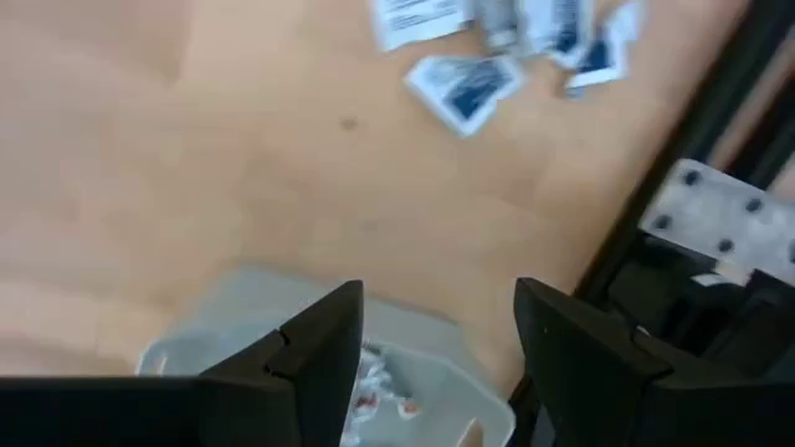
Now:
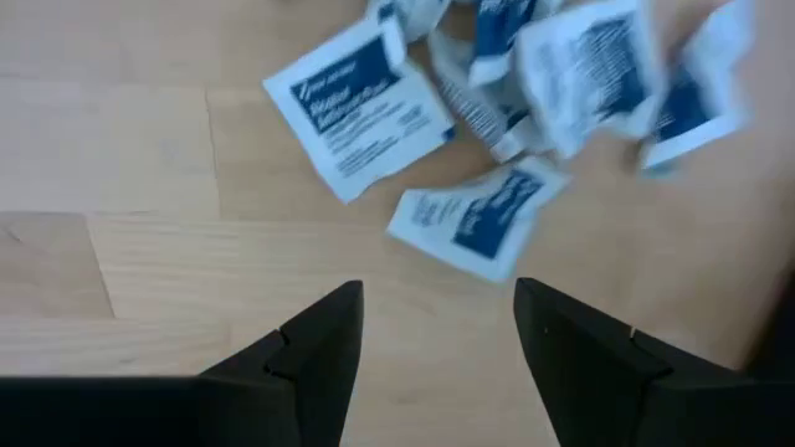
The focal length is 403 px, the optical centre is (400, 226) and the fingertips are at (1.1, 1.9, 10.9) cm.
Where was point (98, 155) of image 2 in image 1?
out of view
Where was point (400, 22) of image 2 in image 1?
out of view
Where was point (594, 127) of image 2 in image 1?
[548, 48]
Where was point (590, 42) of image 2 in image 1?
out of view
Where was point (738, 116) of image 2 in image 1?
[623, 71]
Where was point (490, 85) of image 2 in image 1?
out of view
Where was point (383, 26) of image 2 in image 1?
out of view
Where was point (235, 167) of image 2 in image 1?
out of view
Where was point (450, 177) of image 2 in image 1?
[457, 55]
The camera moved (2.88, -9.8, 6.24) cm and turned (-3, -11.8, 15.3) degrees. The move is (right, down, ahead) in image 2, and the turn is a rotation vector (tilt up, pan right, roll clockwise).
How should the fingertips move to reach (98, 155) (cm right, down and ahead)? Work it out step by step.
Match in image 1: out of view, so can't triangulate
Depth by eye ~ 13.8 cm
Right of the camera ~ -10.5 cm
Down from the camera ~ -2.4 cm
Offset = (right, down, depth) - fingertips = (-10.5, -2.4, 13.8) - (1.1, 1.9, 10.9) = (-11.6, -4.3, 2.9) cm
Between the fingers? no
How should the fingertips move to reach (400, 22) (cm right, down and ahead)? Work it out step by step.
Match in image 1: out of view, so can't triangulate
Depth by eye ~ 11.9 cm
Right of the camera = (x - centre x) * depth / focal length = (400 - 400) * 11.9 / 403 = 0.0 cm
Down from the camera = (y - centre y) * depth / focal length = (22 - 226) * 11.9 / 403 = -6.0 cm
Offset = (right, down, depth) - fingertips = (0.0, -6.0, 11.9) - (1.1, 1.9, 10.9) = (-1.1, -7.9, 1.0) cm
Between the fingers? no
